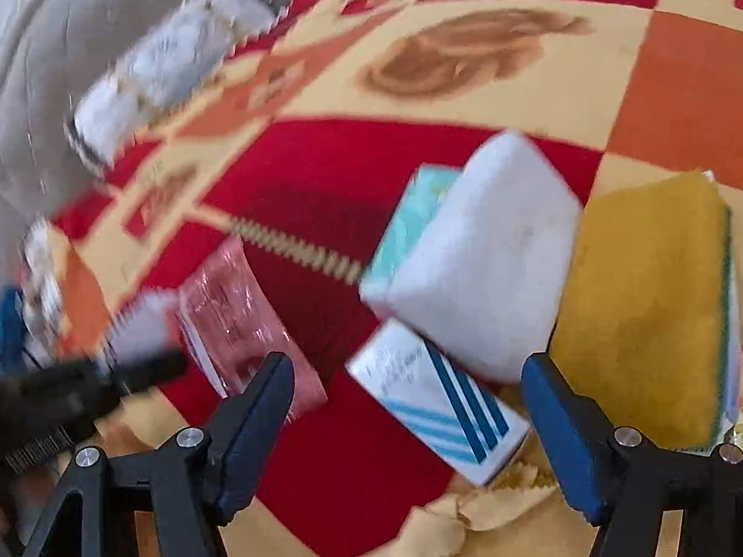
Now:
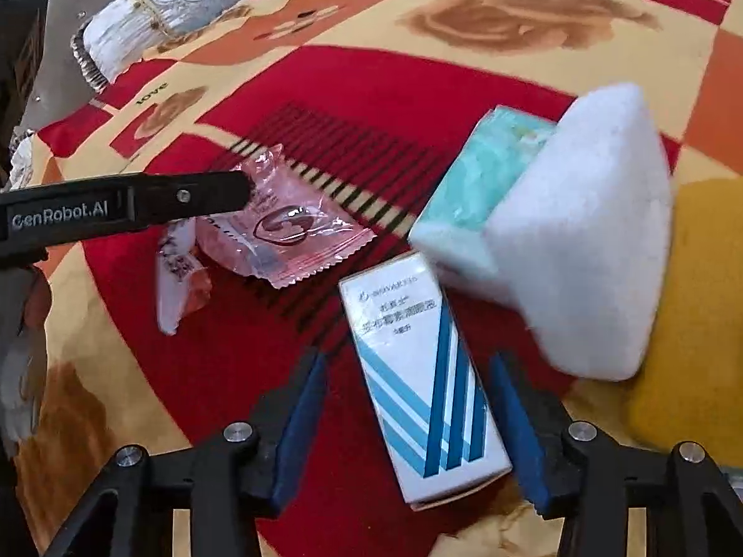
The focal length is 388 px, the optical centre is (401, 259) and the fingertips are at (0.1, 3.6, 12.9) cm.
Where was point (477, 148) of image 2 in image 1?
[404, 210]
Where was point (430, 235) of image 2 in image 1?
[374, 288]
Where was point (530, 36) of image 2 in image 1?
[465, 74]
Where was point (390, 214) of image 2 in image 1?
[355, 269]
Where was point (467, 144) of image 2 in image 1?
[399, 207]
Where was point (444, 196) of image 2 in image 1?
[382, 255]
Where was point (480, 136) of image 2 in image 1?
[408, 199]
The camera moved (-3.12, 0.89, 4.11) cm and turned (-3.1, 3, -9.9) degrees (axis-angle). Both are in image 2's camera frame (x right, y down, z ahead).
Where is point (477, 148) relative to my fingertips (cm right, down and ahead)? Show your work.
In image 1: (404, 210)
Lens distortion: small
Without the rotation = (404, 210) rotated by (3.1, -3, 9.9) degrees = (394, 188)
Parallax in x = 394 − 477 = -83 px
Pixels from centre = 394 − 401 = -7 px
Depth = (focal length × move right − pixels from centre × move ahead) / parallax = (388 × (-3.12) − (-7) × 4.11) / (-83) = (-1210.56 − (-28.77)) / (-83) = -1181.79 / (-83) = 14.2 cm
Right of the camera ≈ 2.9 cm
Down from the camera ≈ -4.3 cm
From the fingertips = (right, down, depth) − fingertips = (2.9, -4.3, 14.2) − (0.1, 3.6, 12.9) = (2.8, -7.9, 1.3) cm
Between the fingers? no
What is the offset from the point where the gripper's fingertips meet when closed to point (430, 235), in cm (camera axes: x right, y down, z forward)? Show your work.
In image 1: (374, 288)
Lens distortion: small
Without the rotation = (374, 288) rotated by (3.1, -3, 9.9) degrees = (351, 260)
Parallax in x = 351 − 430 = -79 px
Pixels from centre = 351 − 401 = -50 px
Depth = (focal length × move right − pixels from centre × move ahead) / parallax = (388 × (-3.12) − (-50) × 4.11) / (-79) = (-1210.56 − (-205.5)) / (-79) = -1005.06 / (-79) = 12.7 cm
Right of the camera = (x − centre x) × depth / focal length = (430 − 401) × 12.7 / 388 = 0.9 cm
Down from the camera = (y − centre y) × depth / focal length = (235 − 259) × 12.7 / 388 = -0.8 cm
From the fingertips = (right, down, depth) − fingertips = (0.9, -0.8, 12.7) − (0.1, 3.6, 12.9) = (0.8, -4.4, -0.2) cm
Between the fingers? no
